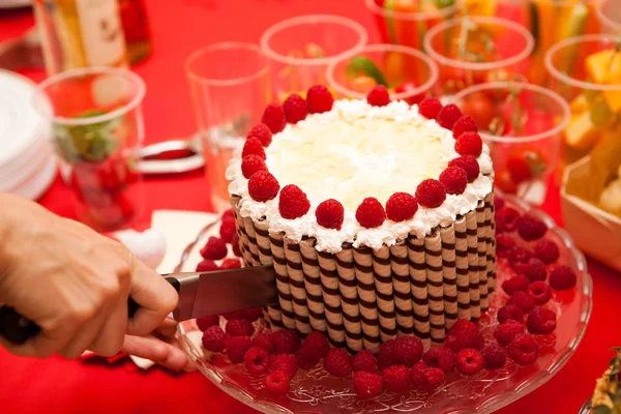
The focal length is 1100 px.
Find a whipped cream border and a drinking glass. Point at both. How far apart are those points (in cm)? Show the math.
Whipped cream border: at (349, 222), depth ≈ 73.7 cm
Drinking glass: at (227, 104), depth ≈ 99.6 cm
Gap across the image ≈ 14.5 cm
Depth gap = 99.6 - 73.7 = 25.9 cm
Straight-line distance = √(gap across the image² + depth gap²) = √(14.5² + 25.9²) = 29.7 cm
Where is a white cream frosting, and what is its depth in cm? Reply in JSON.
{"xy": [359, 172], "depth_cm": 78.6}
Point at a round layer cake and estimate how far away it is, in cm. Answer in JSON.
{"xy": [367, 217], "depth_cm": 72.5}
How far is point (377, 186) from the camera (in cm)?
76.8
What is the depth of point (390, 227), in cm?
73.0
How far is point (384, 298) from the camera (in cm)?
75.4
